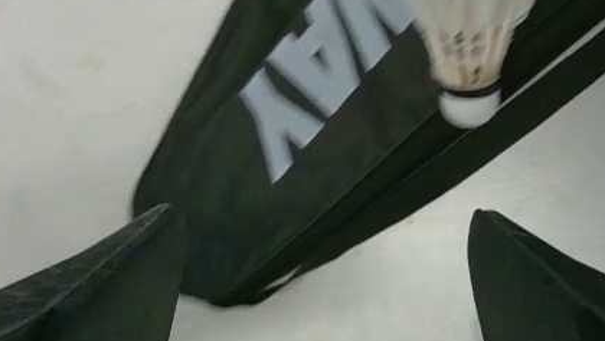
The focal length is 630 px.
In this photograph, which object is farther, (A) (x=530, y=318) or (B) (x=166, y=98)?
(B) (x=166, y=98)

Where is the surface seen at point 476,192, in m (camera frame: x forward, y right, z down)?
(0.325, 0.092, 0.011)

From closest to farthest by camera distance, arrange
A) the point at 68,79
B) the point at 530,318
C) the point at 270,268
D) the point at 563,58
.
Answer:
the point at 530,318
the point at 563,58
the point at 270,268
the point at 68,79

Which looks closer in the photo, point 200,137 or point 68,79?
point 200,137

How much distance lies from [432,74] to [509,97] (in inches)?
1.55

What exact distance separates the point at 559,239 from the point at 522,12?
12.4 centimetres

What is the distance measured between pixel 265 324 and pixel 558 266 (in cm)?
31.1

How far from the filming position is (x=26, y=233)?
0.45 meters

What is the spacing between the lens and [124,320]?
4.31 inches

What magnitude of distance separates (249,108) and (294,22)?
55mm

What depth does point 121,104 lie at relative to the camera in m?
0.39

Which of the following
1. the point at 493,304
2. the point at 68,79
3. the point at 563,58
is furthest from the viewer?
the point at 68,79

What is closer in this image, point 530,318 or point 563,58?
point 530,318

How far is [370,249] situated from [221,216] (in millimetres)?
89

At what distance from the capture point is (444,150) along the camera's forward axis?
1.049 feet

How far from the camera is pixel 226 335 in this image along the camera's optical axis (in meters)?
0.41

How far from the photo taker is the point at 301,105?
341mm

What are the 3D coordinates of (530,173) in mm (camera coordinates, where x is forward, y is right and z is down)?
(312, 116, 1)

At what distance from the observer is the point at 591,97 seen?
0.29 metres

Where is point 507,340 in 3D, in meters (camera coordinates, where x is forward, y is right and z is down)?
(0.115, 0.038, 0.032)

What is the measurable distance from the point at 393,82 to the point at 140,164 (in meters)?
0.17

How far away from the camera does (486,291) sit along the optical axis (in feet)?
0.43

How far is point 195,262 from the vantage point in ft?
1.24
